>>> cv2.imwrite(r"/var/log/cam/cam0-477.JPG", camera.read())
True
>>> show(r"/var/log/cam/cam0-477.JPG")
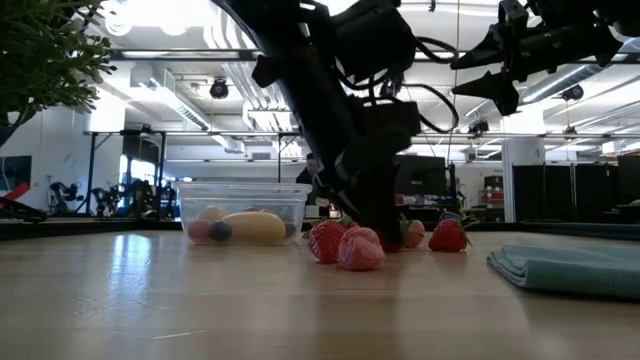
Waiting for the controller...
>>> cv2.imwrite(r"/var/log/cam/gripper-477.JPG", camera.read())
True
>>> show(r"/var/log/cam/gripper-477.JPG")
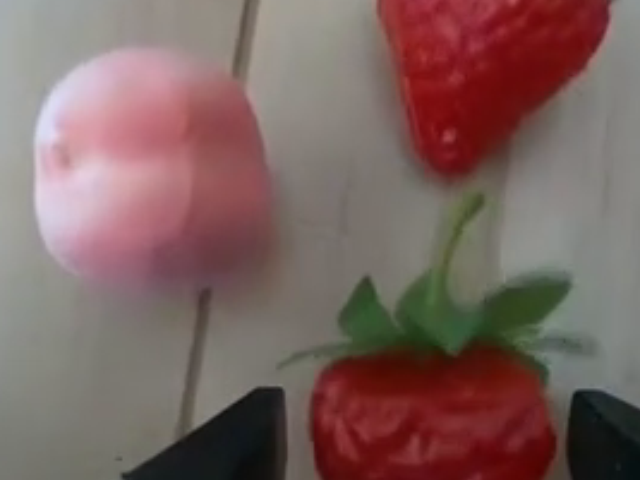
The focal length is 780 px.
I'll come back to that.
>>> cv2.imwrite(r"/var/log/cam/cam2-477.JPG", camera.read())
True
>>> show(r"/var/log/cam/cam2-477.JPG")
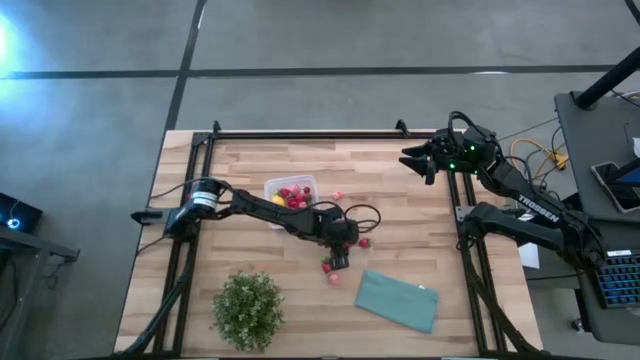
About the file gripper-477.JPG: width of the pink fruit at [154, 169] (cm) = 3.1
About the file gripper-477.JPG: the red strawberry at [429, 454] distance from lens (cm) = 8.8
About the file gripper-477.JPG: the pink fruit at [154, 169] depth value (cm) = 10.0
